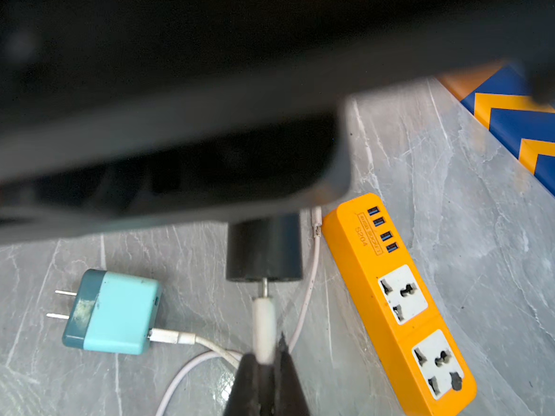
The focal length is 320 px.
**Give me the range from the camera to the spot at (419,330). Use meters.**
Around 0.248 m.

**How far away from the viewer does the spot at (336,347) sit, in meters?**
It's 0.254 m away.

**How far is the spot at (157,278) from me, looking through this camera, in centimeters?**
Close to 22.7 cm.

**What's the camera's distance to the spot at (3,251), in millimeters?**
Looks like 200 mm.

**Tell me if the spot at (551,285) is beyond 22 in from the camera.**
No

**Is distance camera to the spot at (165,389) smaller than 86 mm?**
No

